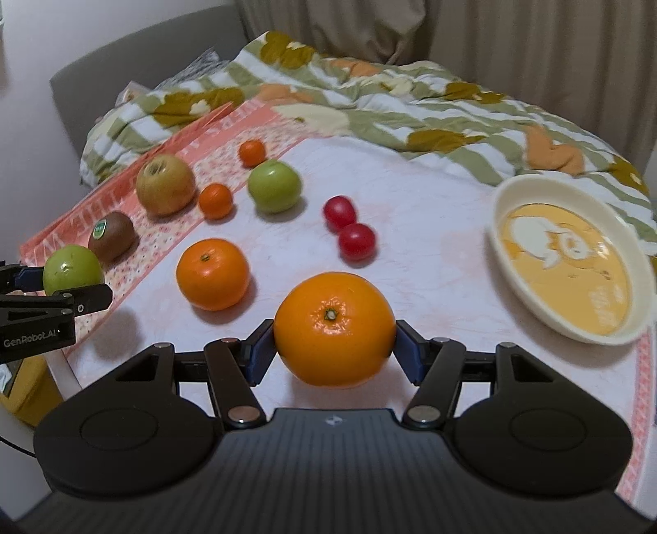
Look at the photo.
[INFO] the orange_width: 2.0 inches
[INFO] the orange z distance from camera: 4.4 inches
